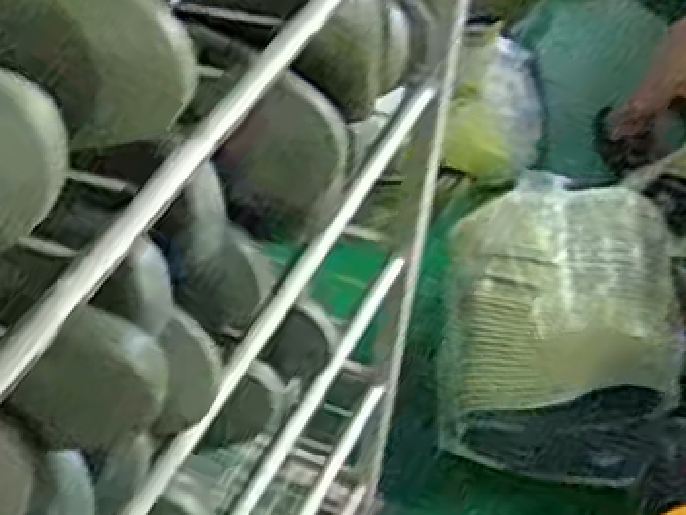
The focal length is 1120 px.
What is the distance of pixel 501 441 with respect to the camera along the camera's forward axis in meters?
1.758

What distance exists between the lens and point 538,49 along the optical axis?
256.3 cm

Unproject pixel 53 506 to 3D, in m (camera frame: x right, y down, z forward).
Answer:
(-0.155, 0.133, 0.596)

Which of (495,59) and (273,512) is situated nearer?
(273,512)

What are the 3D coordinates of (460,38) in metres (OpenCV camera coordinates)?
(0.246, -0.458, 2.364)

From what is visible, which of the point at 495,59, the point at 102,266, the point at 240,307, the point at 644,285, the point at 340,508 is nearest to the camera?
the point at 102,266

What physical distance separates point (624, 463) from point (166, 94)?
1.441 meters

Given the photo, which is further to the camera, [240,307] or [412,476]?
[412,476]

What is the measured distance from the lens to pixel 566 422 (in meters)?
1.741

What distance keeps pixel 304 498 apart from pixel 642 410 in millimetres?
690

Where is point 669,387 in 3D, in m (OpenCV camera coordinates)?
(0.492, 0.196, 1.727)

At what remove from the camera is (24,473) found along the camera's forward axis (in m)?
0.539

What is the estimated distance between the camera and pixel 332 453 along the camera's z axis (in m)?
1.325

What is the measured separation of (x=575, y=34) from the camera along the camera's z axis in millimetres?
2834

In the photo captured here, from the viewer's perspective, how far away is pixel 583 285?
170.3 centimetres

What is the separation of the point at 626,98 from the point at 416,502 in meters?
1.195

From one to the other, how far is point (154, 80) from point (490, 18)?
6.573 feet

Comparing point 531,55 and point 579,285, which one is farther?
point 531,55

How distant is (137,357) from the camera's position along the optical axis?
0.527 meters

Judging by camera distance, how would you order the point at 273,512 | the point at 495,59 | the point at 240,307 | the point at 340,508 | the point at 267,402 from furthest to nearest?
1. the point at 495,59
2. the point at 340,508
3. the point at 273,512
4. the point at 267,402
5. the point at 240,307

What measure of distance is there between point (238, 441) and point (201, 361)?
0.316 metres

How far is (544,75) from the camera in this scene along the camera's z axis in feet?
8.445

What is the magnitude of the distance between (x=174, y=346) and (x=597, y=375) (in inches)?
43.41
